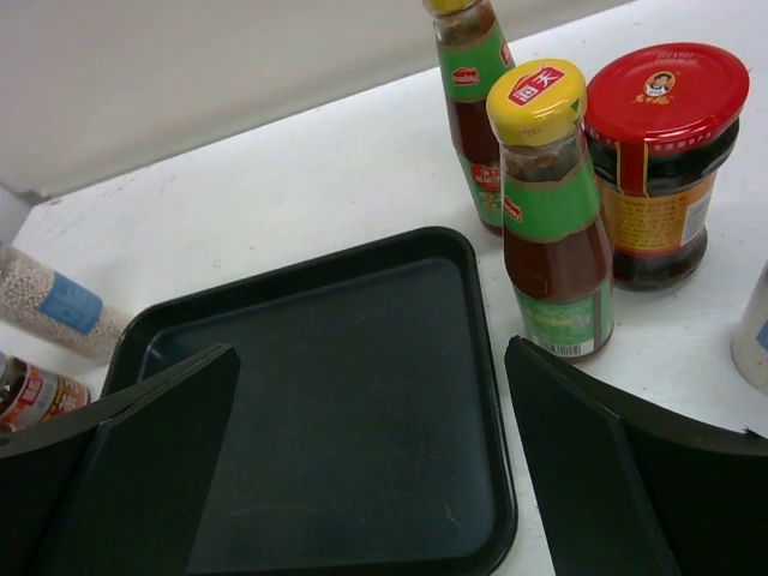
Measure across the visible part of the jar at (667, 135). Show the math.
Real size: about 13.6 cm
Edges: (667, 45), (667, 286)
Apparent size = 286 - 45 = 241 px
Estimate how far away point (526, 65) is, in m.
0.168
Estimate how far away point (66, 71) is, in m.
0.568
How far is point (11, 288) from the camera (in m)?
0.379
